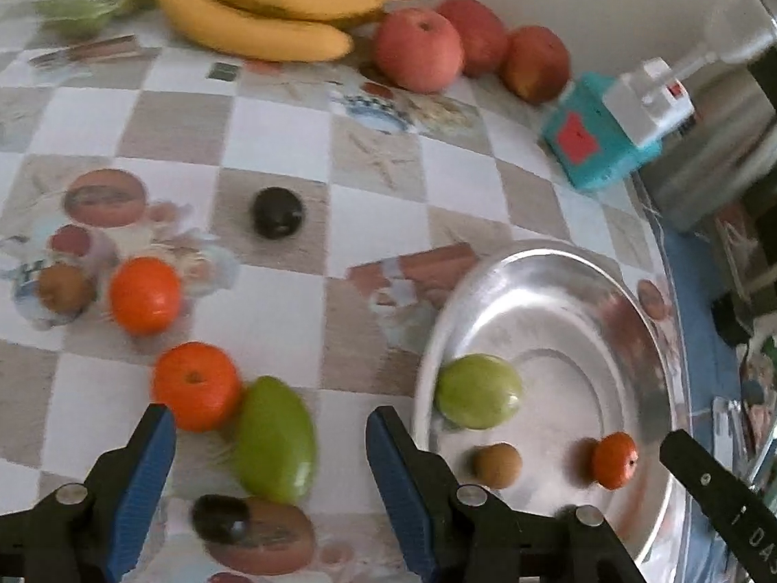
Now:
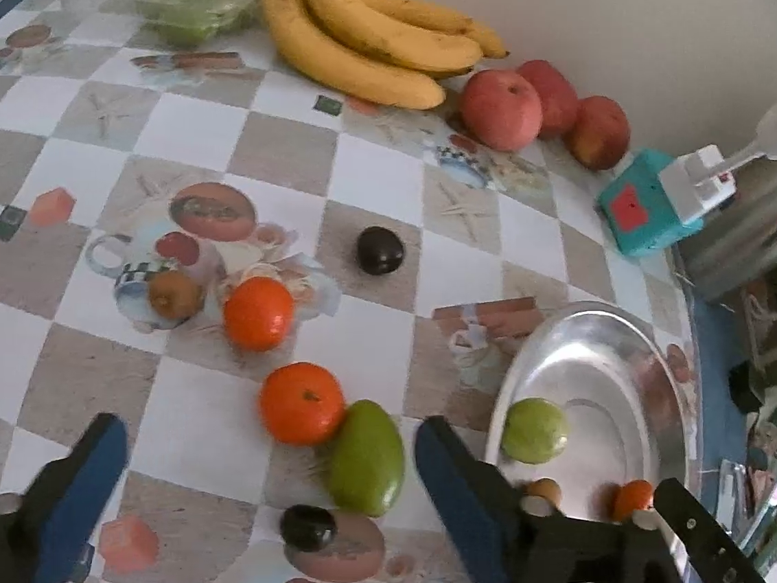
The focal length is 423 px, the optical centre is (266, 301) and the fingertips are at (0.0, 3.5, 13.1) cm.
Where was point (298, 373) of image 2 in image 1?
[184, 355]
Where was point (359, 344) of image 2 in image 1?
[263, 315]
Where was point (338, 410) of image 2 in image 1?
[232, 390]
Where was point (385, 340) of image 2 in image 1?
[293, 308]
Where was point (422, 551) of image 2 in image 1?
[361, 535]
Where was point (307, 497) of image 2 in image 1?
[217, 485]
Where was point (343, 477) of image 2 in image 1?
[244, 462]
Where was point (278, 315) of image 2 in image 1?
[160, 295]
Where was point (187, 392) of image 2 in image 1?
[87, 386]
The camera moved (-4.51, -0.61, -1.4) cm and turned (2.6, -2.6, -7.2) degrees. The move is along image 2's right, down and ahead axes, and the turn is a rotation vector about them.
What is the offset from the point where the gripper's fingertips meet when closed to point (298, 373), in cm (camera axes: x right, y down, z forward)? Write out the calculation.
Same point in image 1: (184, 355)
Lens distortion: small
With the camera's turn undone = (184, 355) rotated by (-2.6, 2.6, 7.2) degrees = (196, 365)
Parallax in x = 196 - 298 = -102 px
Pixels from centre = 196 - 266 = -70 px
Depth = (focal length * move right - pixels from centre * move ahead) / parallax = (423 * (-4.51) - (-70) * (-1.4)) / (-102) = (-1907.73 - 98) / (-102) = -2005.73 / (-102) = 19.7 cm
Right of the camera = (x - centre x) * depth / focal length = (298 - 266) * 19.7 / 423 = 1.5 cm
Down from the camera = (y - centre y) * depth / focal length = (373 - 301) * 19.7 / 423 = 3.4 cm
Offset = (right, down, depth) - fingertips = (1.5, 3.4, 19.7) - (0.0, 3.5, 13.1) = (1.5, -0.1, 6.6) cm
Would closing now pinch that exact spot? no
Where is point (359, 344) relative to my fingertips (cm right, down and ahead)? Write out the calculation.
Same point in image 1: (263, 315)
Lens distortion: small
With the camera's turn undone = (263, 315) rotated by (-2.6, 2.6, 7.2) degrees = (279, 335)
Parallax in x = 279 - 359 = -80 px
Pixels from centre = 279 - 266 = 13 px
Depth = (focal length * move right - pixels from centre * move ahead) / parallax = (423 * (-4.51) - 13 * (-1.4)) / (-80) = (-1907.73 - (-18.2)) / (-80) = -1889.53 / (-80) = 23.6 cm
Right of the camera = (x - centre x) * depth / focal length = (359 - 266) * 23.6 / 423 = 5.2 cm
Down from the camera = (y - centre y) * depth / focal length = (344 - 301) * 23.6 / 423 = 2.4 cm
Offset = (right, down, depth) - fingertips = (5.2, 2.4, 23.6) - (0.0, 3.5, 13.1) = (5.2, -1.1, 10.5) cm
Would closing now pinch that exact spot? no
